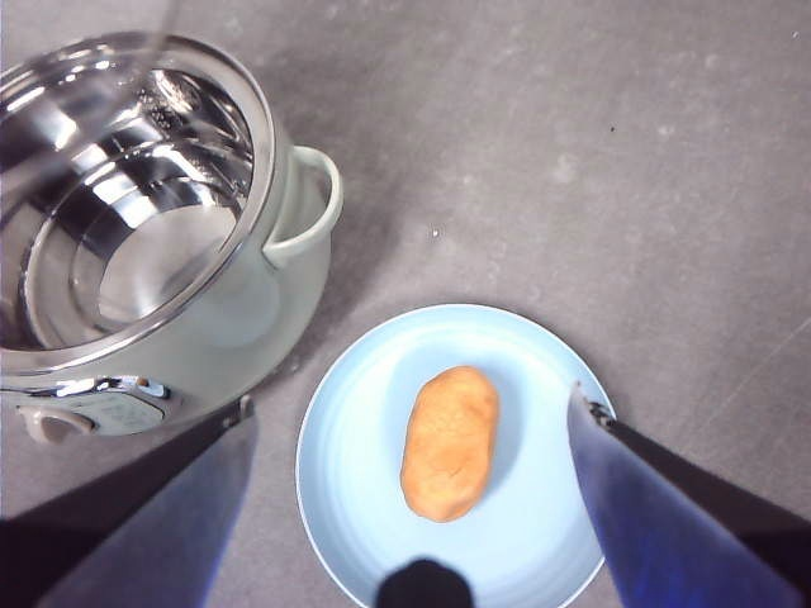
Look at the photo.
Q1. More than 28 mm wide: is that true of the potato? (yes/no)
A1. Yes.

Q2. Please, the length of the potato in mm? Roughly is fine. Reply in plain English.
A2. Best guess, 91 mm.

